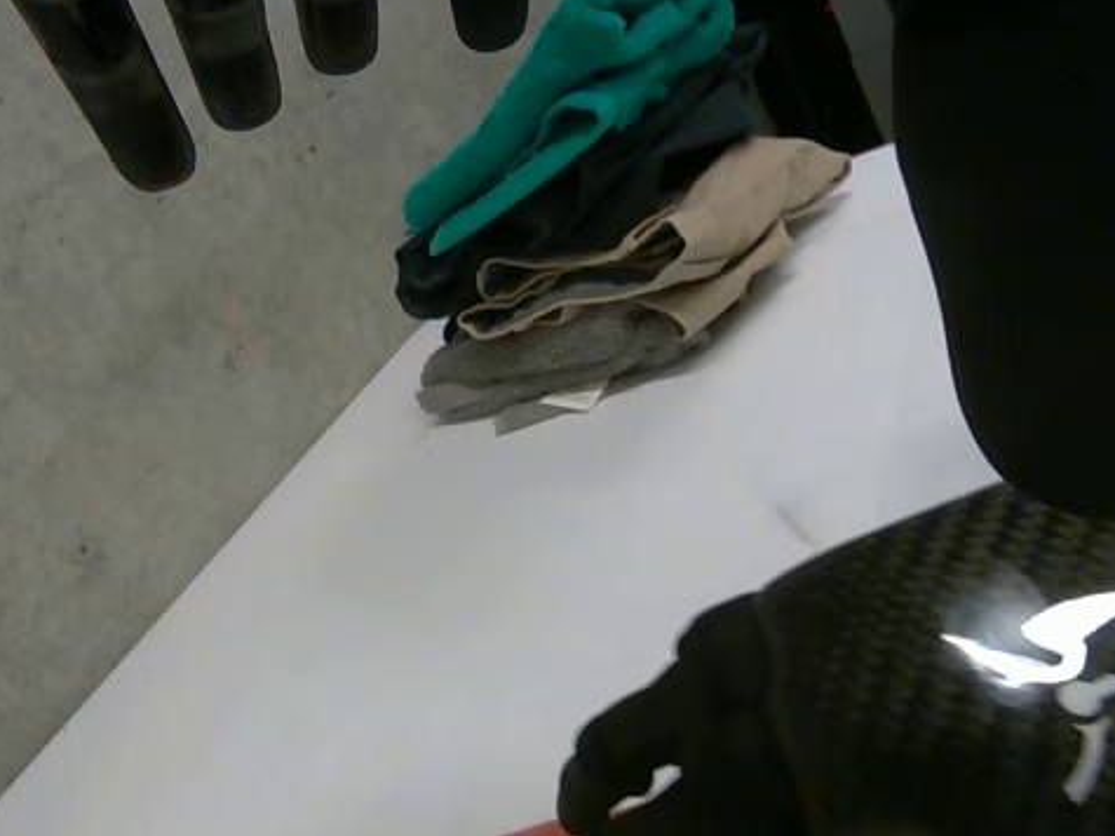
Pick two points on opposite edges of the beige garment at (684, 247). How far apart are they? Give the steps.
Physical size ≈ 26.8 cm
Endpoints: (494, 337), (849, 171)
Apparent size = √((849 - 494)² + (337 - 171)²) = 392 px
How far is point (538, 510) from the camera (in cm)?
51.4
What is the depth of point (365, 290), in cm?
93.5
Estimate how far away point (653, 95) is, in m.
0.533
